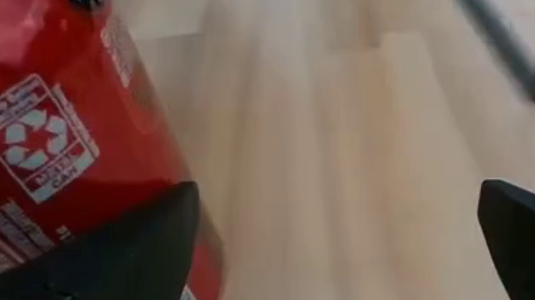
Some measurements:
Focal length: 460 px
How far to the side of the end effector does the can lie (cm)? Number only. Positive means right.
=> -5.8
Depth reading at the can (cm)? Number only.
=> 7.4
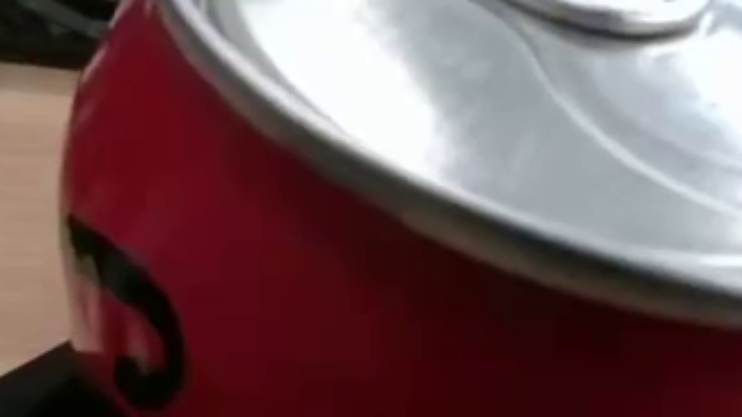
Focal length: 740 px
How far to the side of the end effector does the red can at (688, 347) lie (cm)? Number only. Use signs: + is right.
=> 1.5
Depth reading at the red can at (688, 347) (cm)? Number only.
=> 4.8
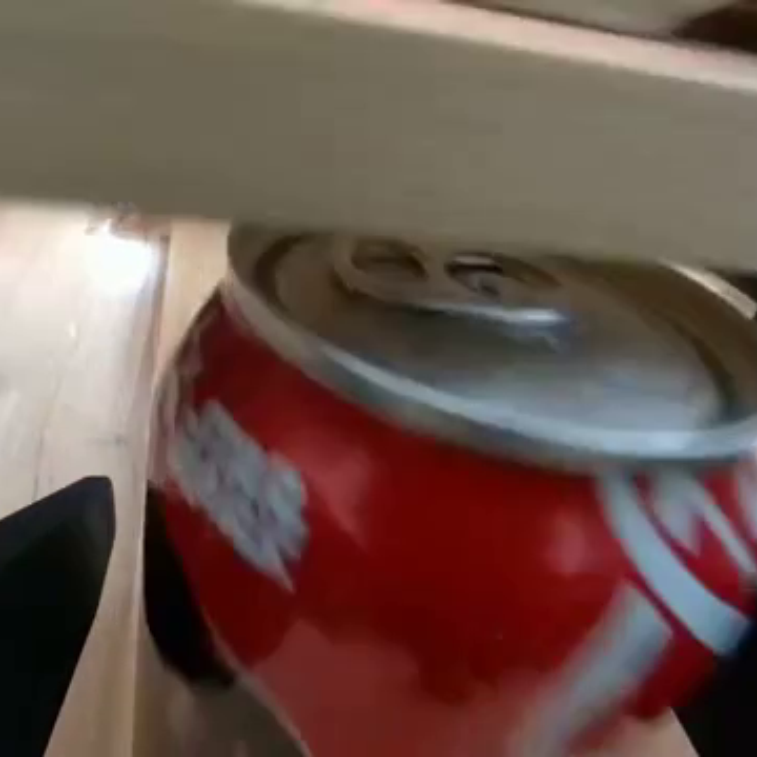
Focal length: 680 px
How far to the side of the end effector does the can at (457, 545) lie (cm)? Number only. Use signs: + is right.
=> 0.3
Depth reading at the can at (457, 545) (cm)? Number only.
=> 5.5
